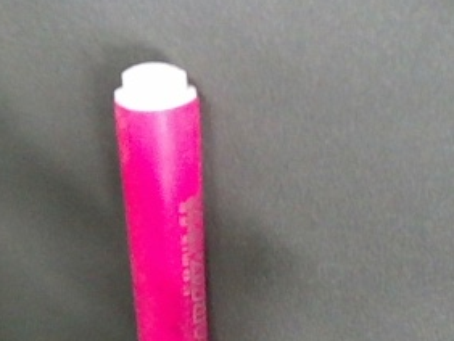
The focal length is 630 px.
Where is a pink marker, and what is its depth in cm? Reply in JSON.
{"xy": [156, 103], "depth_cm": 10.7}
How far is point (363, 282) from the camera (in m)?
0.137
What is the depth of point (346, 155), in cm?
12.5
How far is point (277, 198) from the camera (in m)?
0.130
